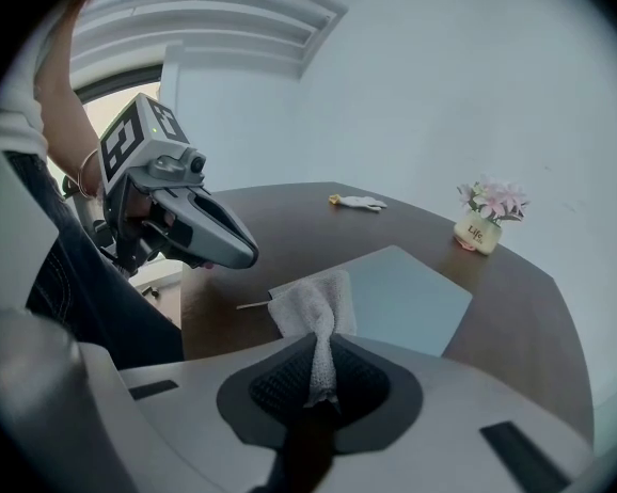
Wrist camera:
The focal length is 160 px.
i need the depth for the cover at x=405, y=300 16.2 centimetres
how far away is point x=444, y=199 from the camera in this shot 51.3 centimetres
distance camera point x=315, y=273 21.8 centimetres
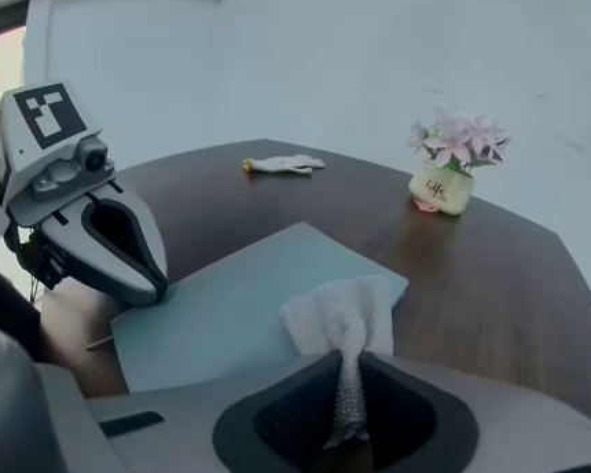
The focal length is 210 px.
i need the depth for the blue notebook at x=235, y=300 17.1 centimetres
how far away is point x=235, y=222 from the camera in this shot 30.5 centimetres
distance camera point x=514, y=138 31.8 centimetres
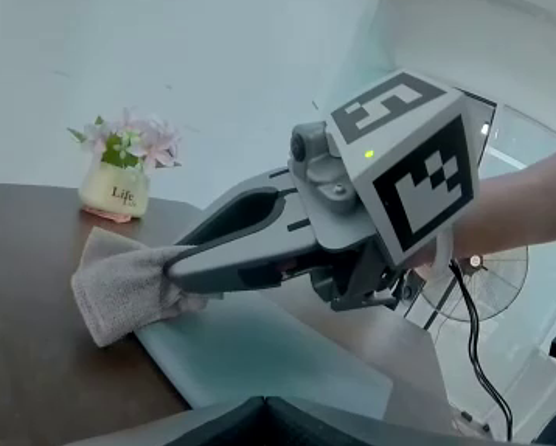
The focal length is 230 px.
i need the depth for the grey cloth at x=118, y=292 12.2 centimetres
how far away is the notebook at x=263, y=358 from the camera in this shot 15.8 centimetres
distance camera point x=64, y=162 44.0 centimetres
